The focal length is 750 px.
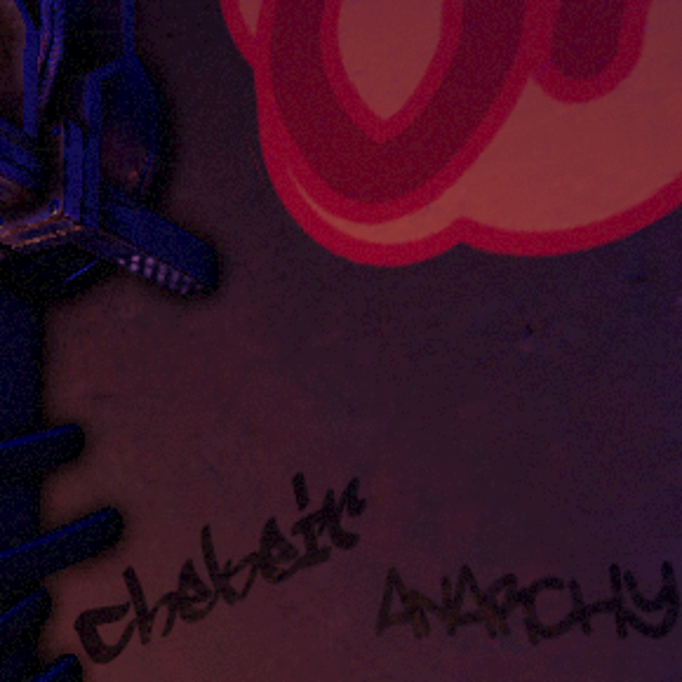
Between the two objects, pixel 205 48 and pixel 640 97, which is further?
pixel 205 48

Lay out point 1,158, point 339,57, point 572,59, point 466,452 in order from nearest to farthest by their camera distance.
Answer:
point 1,158 → point 466,452 → point 572,59 → point 339,57

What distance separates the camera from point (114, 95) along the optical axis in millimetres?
3673

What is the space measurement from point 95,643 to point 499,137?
9.37ft

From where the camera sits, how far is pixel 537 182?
3.02 meters

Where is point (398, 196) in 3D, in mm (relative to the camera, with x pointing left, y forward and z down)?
(-254, 3292, -566)

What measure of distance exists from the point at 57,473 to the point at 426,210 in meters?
2.20

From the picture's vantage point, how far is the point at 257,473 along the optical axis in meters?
3.26

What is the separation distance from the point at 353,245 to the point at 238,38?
1.27m

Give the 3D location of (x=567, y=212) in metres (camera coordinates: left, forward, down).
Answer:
(-0.87, 2.93, -0.46)

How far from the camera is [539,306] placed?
288 cm

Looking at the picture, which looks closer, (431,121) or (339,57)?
(431,121)

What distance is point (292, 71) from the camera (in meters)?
3.72

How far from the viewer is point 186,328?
364 centimetres

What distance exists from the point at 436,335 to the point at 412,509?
70 cm

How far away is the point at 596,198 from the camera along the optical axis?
2.89 metres

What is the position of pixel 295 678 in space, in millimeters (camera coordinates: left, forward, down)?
(189, 2919, 1396)

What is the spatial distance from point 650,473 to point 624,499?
0.13m

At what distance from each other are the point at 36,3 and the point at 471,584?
104 inches

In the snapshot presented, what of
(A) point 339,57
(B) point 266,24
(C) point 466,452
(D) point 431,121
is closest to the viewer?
(C) point 466,452

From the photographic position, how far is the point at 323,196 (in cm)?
347

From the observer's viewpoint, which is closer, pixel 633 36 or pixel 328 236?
pixel 633 36

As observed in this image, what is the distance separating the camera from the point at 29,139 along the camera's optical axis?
279cm
